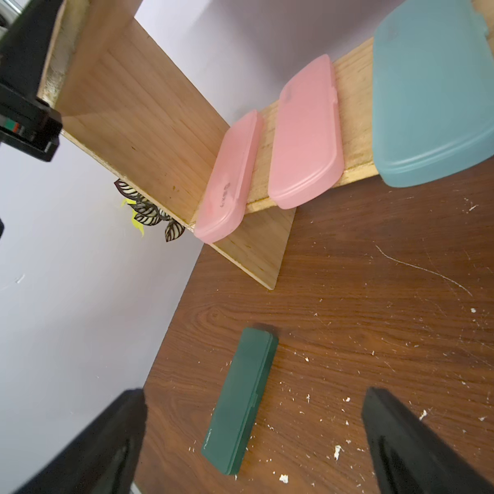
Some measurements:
**Question:** Would shoving the light teal case at <442, 114> rightward bring it closer to the middle of the picture?
**Answer:** no

**Question:** Pushing the light teal case at <442, 114> leftward: does that bring it nearer the image centre?
**Answer:** yes

